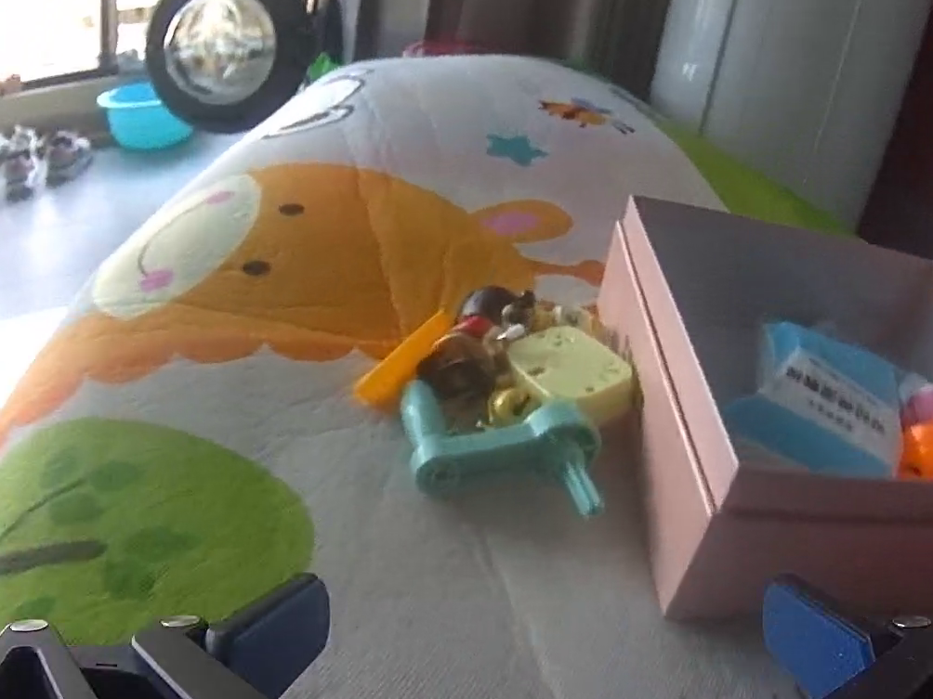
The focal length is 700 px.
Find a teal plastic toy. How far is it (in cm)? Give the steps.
Pixel: (553, 441)
Edges: (408, 436), (591, 460)
Size in pixels = √((591 − 408)² + (460 − 436)²) = 185 px
True size ≈ 6.6 cm
Depth = focal length × true size ÷ size in pixels = 700 × 6.6 ÷ 185 = 25.0 cm
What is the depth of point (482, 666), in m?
0.196
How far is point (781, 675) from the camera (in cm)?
20.8
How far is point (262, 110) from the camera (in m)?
1.568
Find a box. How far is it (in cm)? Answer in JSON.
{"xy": [692, 282], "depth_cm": 34.2}
